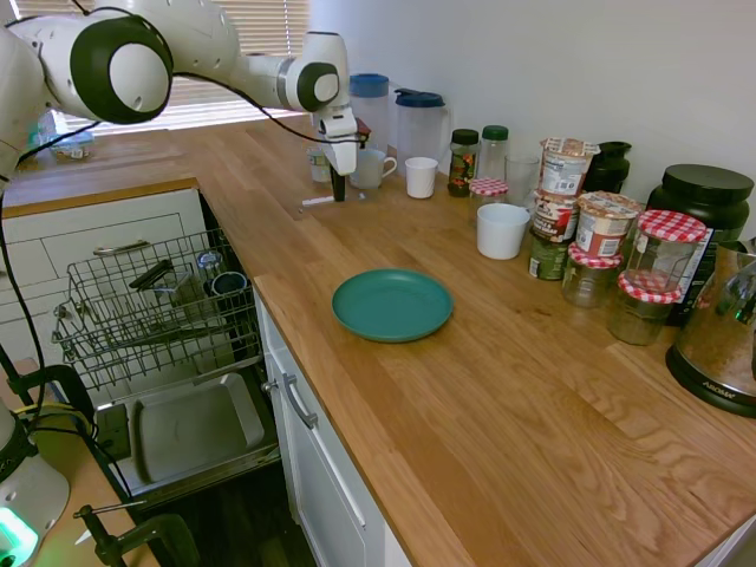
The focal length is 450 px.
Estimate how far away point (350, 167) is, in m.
0.93
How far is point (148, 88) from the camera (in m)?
0.49
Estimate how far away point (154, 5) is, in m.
0.53
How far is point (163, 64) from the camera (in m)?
0.51
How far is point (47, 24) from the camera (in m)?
0.47
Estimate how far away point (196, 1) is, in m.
0.58
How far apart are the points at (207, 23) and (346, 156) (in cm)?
37.1
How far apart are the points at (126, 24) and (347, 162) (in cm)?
49.1
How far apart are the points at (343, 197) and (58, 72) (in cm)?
64.2
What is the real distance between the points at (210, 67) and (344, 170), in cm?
34.7
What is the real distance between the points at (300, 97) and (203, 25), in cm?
24.1
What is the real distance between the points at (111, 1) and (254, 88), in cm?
33.9
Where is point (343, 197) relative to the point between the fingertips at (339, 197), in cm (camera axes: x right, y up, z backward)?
0.9, -0.2, 0.9
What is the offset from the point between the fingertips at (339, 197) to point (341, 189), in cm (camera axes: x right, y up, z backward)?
0.8, 1.4, 2.6
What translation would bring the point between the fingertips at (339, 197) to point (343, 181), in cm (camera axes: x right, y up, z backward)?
1.1, 3.0, 4.1
